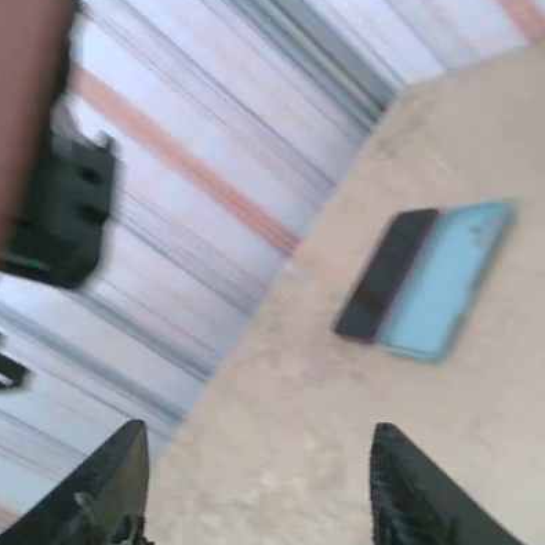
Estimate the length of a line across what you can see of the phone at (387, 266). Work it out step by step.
True span: about 14.7 cm
Opposite edges: (350, 338), (417, 210)
Span in pixels = sqrt((417 - 350)^2 + (338 - 210)^2) = 144 px
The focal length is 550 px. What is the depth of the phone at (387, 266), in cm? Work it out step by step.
Depth = focal length * true span / span in pixels = 550 * 14.7 / 144 = 56.1 cm
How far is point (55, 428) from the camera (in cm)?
71.7
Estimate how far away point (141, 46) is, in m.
0.709
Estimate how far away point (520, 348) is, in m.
0.361
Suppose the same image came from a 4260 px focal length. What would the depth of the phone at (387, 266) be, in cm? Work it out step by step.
Depth = focal length * true span / span in pixels = 4260 * 14.7 / 144 = 434.9 cm
